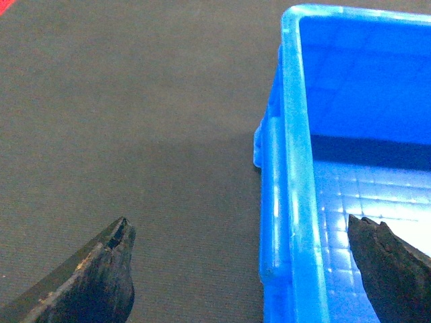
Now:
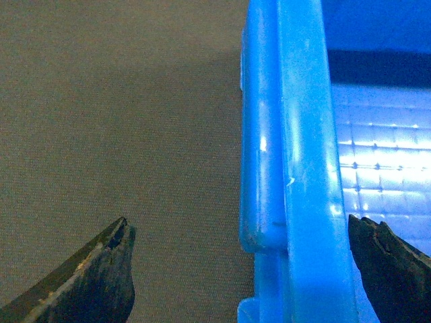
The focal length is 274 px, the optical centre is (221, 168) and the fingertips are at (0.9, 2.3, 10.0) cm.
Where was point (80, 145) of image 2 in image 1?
[122, 201]
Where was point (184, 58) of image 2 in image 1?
[209, 137]
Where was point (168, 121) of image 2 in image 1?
[195, 186]
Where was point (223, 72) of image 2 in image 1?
[240, 149]
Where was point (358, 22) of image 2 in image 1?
[346, 119]
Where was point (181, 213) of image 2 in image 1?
[203, 263]
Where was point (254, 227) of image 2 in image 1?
[270, 263]
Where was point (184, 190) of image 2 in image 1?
[206, 243]
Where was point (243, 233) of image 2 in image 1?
[262, 268]
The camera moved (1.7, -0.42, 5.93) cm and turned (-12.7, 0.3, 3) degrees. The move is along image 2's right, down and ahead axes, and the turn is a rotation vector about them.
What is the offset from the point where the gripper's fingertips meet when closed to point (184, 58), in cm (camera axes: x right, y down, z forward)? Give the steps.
In image 1: (209, 137)
Lens distortion: small
With the camera's turn undone = (209, 137) rotated by (12.7, -0.3, -3) degrees = (204, 74)
Disparity in x = 204 - 184 = 20 px
Pixels from centre = 204 - 221 = -17 px
Depth = (focal length * move right - pixels from centre * move ahead) / disparity = (274 * 1.7 - (-17) * 5.93) / 20 = (465.8 - (-100.81)) / 20 = 566.61 / 20 = 28.3 cm
Right of the camera = (x - centre x) * depth / focal length = (184 - 221) * 28.3 / 274 = -3.8 cm
Down from the camera = (y - centre y) * depth / focal length = (58 - 168) * 28.3 / 274 = -11.4 cm
From the fingertips = (right, down, depth) - fingertips = (-3.8, -11.4, 28.3) - (0.9, 2.3, 10.0) = (-4.7, -13.7, 18.3) cm
Between the fingers? no
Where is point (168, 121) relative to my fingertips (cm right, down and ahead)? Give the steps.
In image 1: (195, 186)
Lens distortion: small
With the camera's turn undone = (195, 186) rotated by (12.7, -0.3, -3) degrees = (193, 126)
Disparity in x = 193 - 168 = 25 px
Pixels from centre = 193 - 221 = -28 px
Depth = (focal length * move right - pixels from centre * move ahead) / disparity = (274 * 1.7 - (-28) * 5.93) / 25 = (465.8 - (-166.04)) / 25 = 631.84 / 25 = 25.3 cm
Right of the camera = (x - centre x) * depth / focal length = (168 - 221) * 25.3 / 274 = -4.9 cm
Down from the camera = (y - centre y) * depth / focal length = (121 - 168) * 25.3 / 274 = -4.3 cm
From the fingertips = (right, down, depth) - fingertips = (-4.9, -4.3, 25.3) - (0.9, 2.3, 10.0) = (-5.8, -6.6, 15.3) cm
Between the fingers? no
